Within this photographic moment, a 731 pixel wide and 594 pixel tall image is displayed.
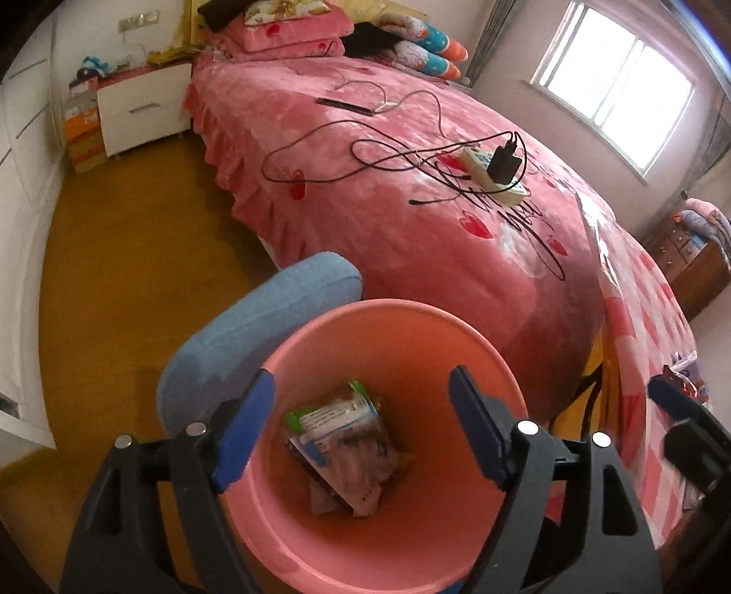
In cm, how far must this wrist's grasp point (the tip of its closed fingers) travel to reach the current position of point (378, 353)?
10.7

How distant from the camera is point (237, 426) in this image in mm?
77

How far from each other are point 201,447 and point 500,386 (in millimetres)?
216

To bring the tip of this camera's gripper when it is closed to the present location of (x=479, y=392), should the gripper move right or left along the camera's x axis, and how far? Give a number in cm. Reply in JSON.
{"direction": "right", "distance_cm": 4.2}

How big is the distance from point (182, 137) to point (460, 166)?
144.0 centimetres

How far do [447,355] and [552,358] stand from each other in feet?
0.527

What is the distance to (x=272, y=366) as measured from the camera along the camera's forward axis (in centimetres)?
15.1

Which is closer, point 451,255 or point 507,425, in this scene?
point 507,425

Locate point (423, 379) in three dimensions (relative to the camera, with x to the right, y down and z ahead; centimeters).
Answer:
(5.9, 7.7, 25.8)

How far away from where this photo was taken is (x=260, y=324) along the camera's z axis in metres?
0.207

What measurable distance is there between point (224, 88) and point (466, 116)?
0.868m

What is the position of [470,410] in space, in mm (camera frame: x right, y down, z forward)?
(38, 39, 88)

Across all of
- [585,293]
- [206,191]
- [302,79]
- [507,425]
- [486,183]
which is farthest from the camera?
[206,191]

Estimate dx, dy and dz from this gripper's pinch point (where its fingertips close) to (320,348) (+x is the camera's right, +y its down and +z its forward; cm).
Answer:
(-2.9, 0.0, 6.4)

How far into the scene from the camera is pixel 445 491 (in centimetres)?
22.4

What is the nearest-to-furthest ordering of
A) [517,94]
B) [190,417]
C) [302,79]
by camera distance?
[190,417], [302,79], [517,94]

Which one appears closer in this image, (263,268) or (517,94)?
(263,268)

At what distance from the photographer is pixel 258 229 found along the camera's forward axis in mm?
620

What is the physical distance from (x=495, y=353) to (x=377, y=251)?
205mm

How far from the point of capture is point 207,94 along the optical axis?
70.1cm

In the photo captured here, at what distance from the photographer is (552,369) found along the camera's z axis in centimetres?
27.3

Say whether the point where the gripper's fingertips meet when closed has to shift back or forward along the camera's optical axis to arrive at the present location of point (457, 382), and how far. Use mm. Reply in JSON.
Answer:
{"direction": "back", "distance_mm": 27}

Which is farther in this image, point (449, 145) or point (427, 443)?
point (449, 145)

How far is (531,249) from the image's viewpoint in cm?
38.3

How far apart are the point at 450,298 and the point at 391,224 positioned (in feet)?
0.396

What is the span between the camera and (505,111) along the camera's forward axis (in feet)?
6.699

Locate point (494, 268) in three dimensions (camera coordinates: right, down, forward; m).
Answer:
(0.157, -0.036, 0.306)
